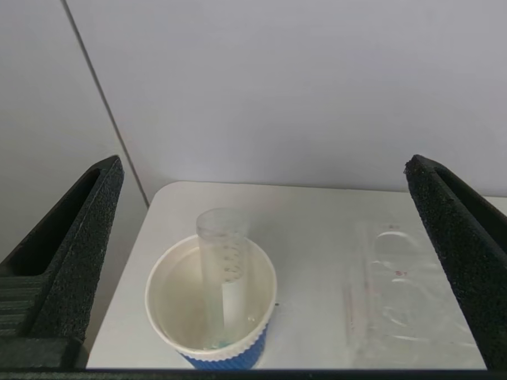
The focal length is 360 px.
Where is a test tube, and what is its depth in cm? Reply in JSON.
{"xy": [223, 223], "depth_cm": 38.0}
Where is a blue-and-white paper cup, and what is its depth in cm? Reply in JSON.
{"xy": [173, 290], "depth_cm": 23.8}
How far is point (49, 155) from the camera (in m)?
0.42
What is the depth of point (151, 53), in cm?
29.8
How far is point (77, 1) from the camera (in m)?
0.27
